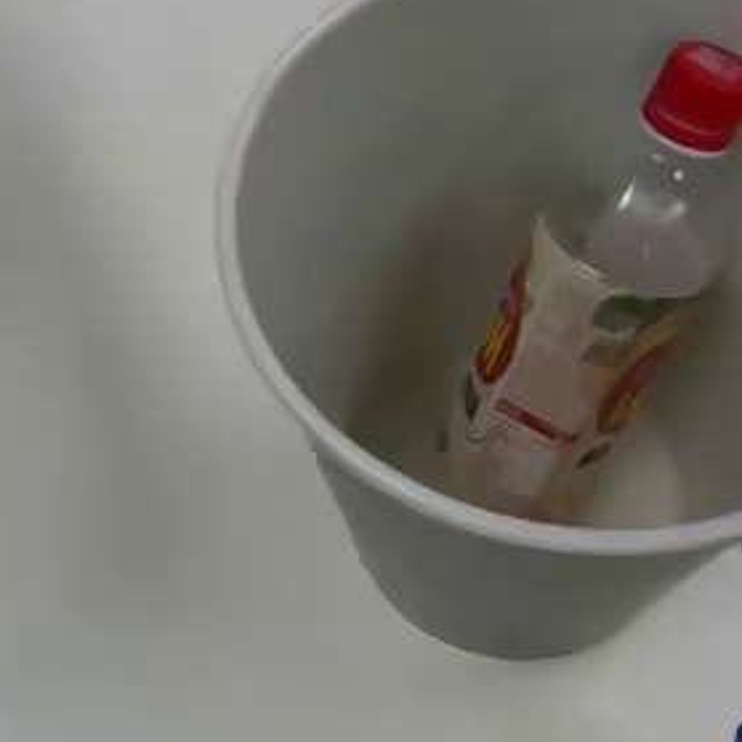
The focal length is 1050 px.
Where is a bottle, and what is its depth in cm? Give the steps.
Location: (573, 336)
Edges: (533, 237), (684, 328)
Span in the image = √((684 - 533)² + (328 - 237)²) = 176 px
Actual span ≈ 6.4 cm
Depth = focal length · actual span / span in the image = 1050 · 6.4 / 176 = 38.2 cm
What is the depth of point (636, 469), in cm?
50.0
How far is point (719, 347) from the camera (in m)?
0.43
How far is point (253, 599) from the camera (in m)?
0.49
